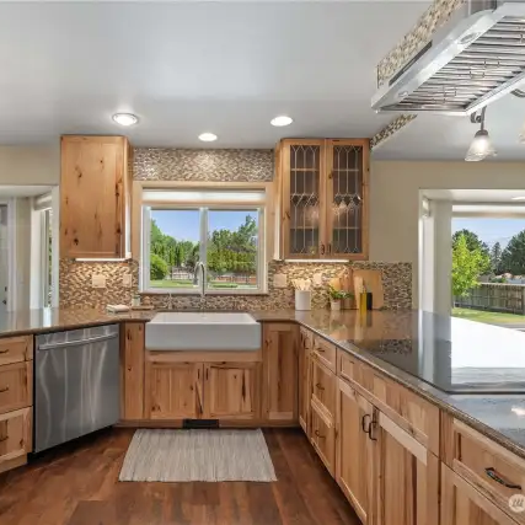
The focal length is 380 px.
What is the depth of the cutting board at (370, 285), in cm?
341.6
